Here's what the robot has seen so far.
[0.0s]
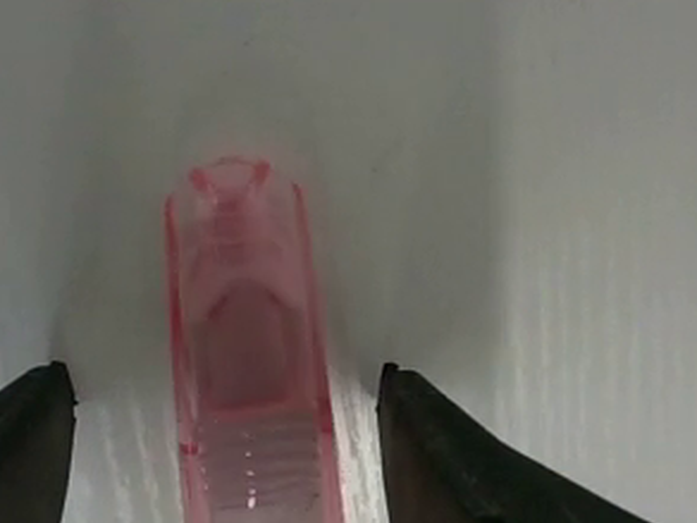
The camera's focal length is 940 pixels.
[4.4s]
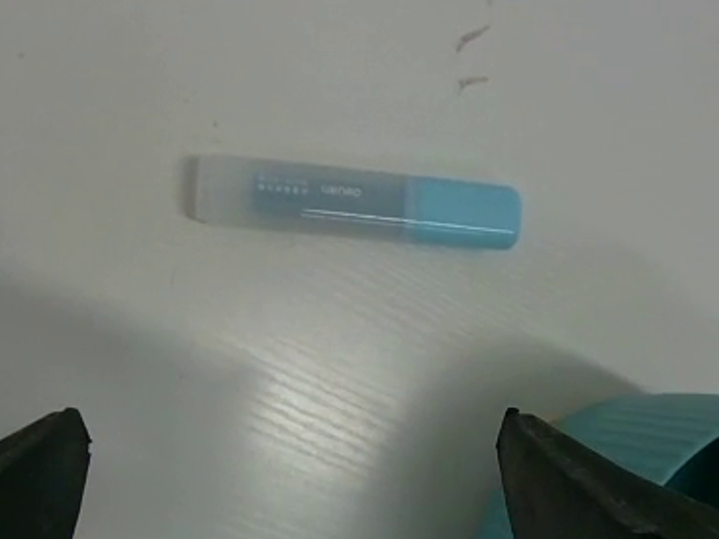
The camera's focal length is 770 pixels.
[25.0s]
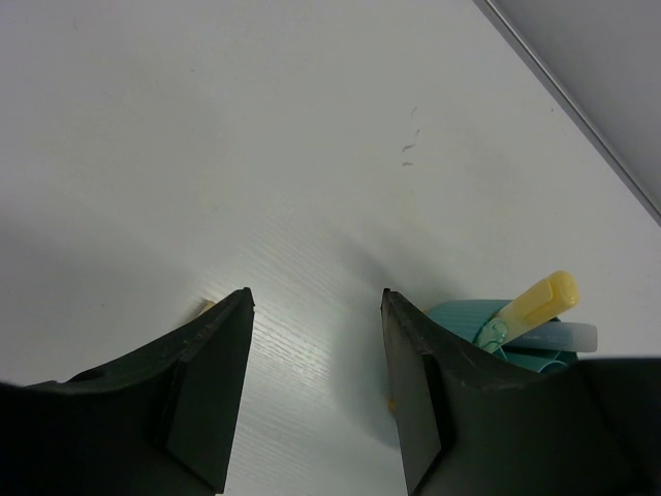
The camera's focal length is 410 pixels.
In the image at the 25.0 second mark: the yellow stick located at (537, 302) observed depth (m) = 0.252
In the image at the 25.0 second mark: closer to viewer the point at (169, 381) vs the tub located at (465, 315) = point at (169, 381)
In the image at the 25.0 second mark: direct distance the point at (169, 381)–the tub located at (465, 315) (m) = 0.274
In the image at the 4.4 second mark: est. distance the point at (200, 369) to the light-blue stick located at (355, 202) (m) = 0.078
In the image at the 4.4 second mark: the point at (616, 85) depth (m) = 0.324
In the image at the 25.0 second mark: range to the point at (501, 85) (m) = 0.472
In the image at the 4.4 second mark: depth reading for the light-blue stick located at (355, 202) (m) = 0.267
